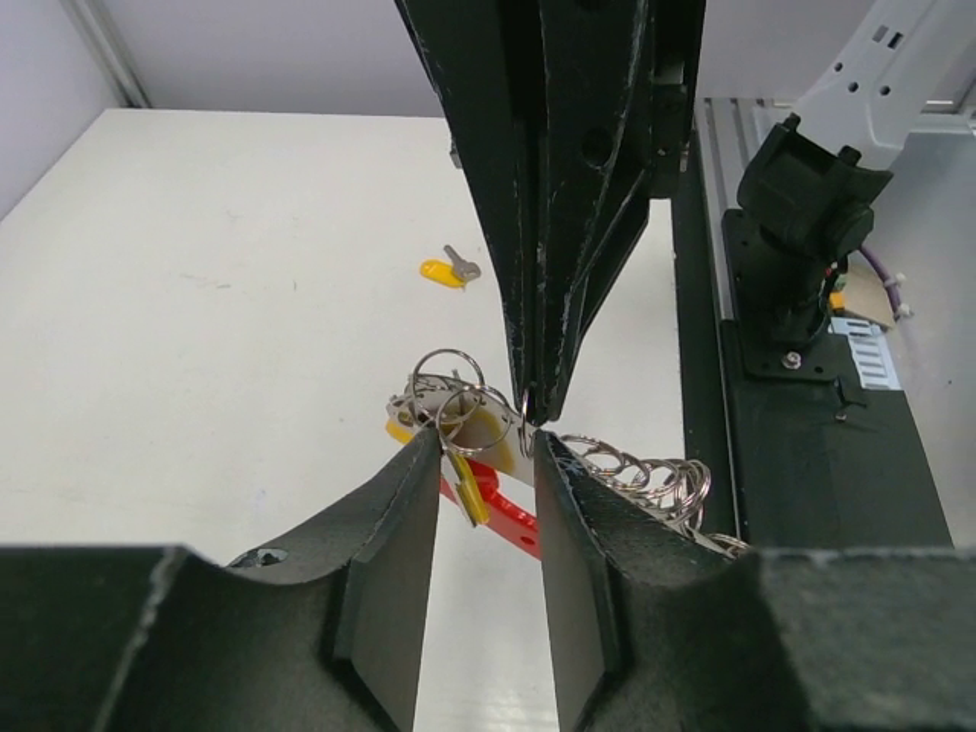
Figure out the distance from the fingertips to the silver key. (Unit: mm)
Estimated at 418 millimetres.
